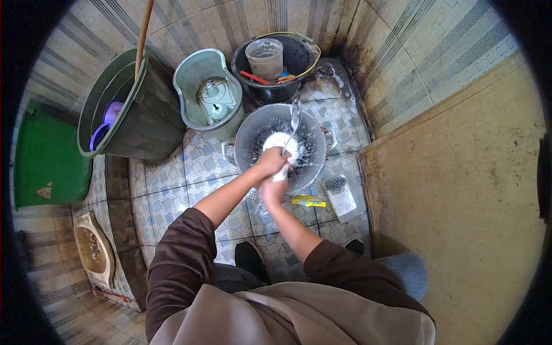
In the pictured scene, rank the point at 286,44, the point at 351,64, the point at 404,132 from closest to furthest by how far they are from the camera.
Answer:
1. the point at 404,132
2. the point at 286,44
3. the point at 351,64

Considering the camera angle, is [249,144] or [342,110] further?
[342,110]

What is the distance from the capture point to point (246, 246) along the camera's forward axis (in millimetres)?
637

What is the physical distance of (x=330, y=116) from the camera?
69.5 centimetres

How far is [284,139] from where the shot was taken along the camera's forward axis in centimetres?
67.5

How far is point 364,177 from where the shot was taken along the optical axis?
2.016ft

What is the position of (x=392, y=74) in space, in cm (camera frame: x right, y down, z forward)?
(35.6, -33.2, 40.8)

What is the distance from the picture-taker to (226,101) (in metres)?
0.688

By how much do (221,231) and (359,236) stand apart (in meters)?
0.561

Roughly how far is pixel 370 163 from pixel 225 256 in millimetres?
657

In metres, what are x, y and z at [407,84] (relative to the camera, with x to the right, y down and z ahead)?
(0.368, -0.272, 0.362)

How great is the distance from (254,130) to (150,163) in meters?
0.554

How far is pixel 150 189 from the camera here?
0.683 meters

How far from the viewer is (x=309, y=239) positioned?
364 millimetres

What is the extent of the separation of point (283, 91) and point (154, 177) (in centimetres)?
70.3

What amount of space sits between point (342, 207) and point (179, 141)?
740mm

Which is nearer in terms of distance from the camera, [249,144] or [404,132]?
[404,132]

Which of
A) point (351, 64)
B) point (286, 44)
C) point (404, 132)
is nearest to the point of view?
point (404, 132)

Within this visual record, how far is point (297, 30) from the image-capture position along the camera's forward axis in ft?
1.762

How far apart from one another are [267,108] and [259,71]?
0.150 m

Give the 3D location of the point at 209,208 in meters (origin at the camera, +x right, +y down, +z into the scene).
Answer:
(-0.135, 0.058, 0.315)

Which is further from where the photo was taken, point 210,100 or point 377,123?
point 210,100

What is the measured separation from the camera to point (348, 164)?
0.675 meters
